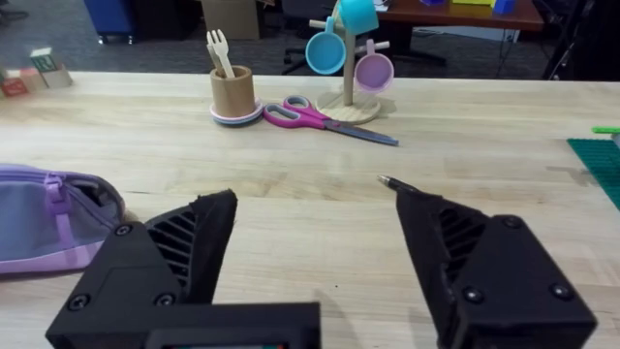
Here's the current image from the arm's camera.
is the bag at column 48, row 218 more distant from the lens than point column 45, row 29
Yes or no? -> No.
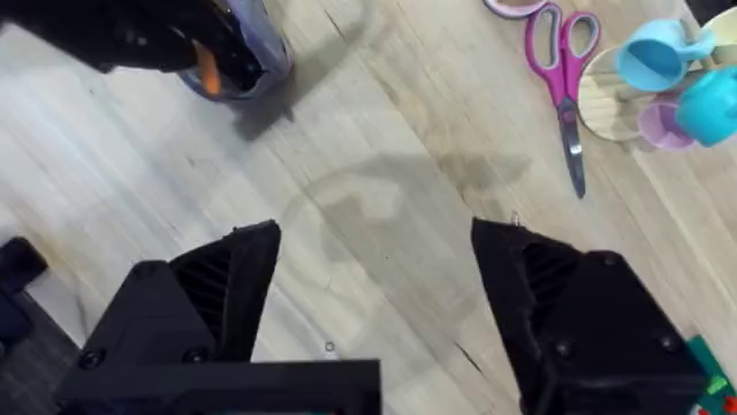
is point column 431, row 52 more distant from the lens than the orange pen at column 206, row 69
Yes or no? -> Yes.
